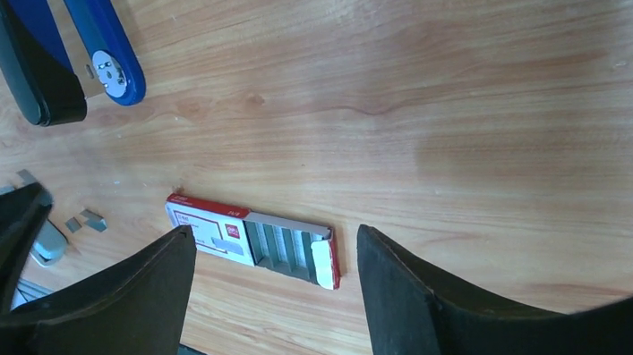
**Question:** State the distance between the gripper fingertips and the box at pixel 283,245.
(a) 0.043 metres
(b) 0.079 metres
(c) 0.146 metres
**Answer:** (b) 0.079 metres

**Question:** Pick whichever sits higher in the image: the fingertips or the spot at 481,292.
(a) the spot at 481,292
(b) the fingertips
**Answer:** (b) the fingertips

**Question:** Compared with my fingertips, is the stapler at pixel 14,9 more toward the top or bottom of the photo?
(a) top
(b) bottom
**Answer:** (a) top

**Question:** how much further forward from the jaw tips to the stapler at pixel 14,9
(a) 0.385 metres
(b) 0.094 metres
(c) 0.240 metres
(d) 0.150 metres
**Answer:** (b) 0.094 metres

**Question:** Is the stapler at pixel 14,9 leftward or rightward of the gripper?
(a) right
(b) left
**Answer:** (b) left

